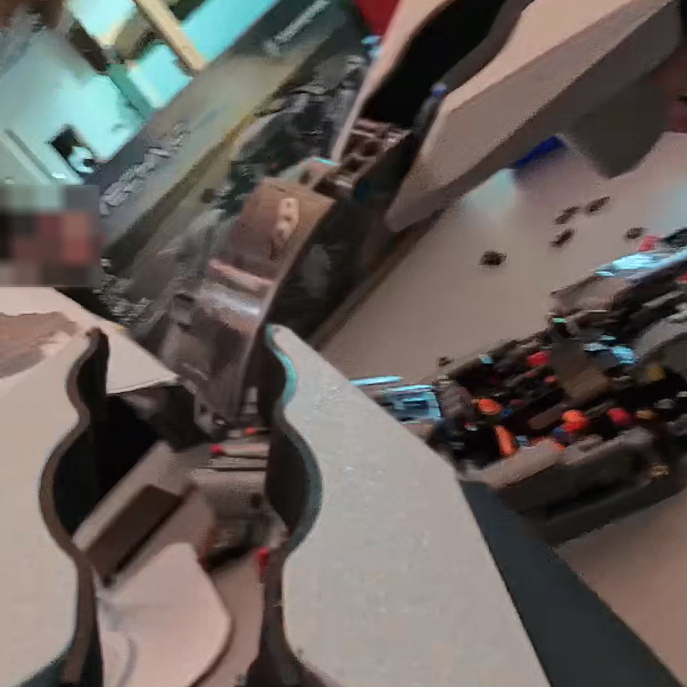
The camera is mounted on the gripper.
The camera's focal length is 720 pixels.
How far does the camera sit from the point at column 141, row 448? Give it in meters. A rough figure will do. 0.83 meters.
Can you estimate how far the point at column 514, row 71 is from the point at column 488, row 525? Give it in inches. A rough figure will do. 4 inches.
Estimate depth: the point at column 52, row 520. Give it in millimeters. 80 millimeters.
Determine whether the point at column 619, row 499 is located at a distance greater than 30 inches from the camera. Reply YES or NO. NO.
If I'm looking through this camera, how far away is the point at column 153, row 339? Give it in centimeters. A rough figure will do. 65 centimeters.
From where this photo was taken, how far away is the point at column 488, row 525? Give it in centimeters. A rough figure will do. 9 centimeters.
